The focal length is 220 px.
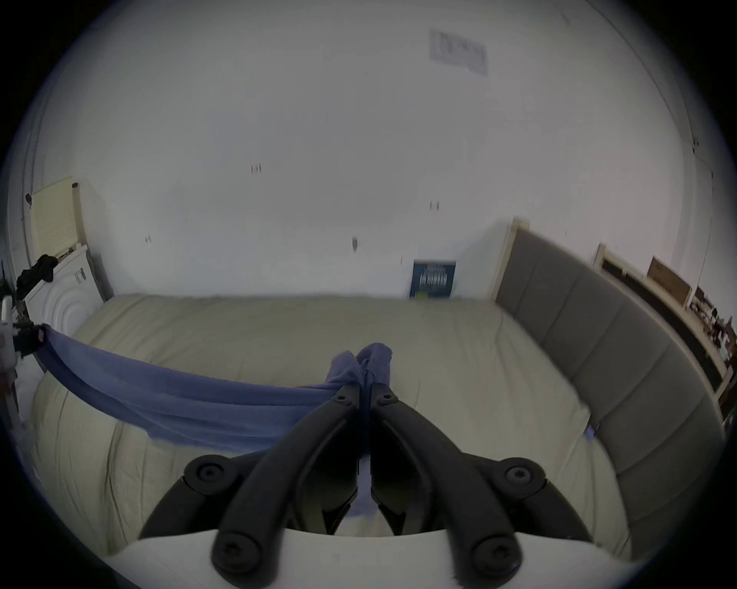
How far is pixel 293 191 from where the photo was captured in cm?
64.8

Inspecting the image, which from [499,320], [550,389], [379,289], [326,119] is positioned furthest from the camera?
[379,289]

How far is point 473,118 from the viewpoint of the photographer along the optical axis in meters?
0.53

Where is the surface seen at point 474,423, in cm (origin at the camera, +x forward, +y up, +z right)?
(35.9, -26.1, 21.3)

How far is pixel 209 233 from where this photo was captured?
681mm

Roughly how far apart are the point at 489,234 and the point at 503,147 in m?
0.35

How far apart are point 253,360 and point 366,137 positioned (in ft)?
2.39

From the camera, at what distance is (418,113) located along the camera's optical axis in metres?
0.53

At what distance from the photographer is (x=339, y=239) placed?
0.75 m

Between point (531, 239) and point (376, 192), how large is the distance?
0.55 m

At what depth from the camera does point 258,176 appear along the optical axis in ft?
1.98

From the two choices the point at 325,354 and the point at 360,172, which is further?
the point at 360,172

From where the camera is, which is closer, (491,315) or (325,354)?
(325,354)

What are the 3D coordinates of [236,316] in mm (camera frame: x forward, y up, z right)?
(641, -74, -442)

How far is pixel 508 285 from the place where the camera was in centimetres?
71.3

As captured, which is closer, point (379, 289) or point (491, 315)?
point (491, 315)

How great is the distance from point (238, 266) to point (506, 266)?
1055mm

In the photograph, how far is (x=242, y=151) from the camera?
1.811ft

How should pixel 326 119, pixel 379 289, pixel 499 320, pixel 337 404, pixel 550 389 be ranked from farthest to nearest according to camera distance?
pixel 379 289 > pixel 499 320 > pixel 326 119 > pixel 550 389 > pixel 337 404

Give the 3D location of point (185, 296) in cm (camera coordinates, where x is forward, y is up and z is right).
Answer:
(73.7, -1.1, -80.8)

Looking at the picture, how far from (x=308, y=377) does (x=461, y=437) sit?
351 mm

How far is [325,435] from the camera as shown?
66 mm

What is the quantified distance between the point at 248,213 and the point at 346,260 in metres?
0.40
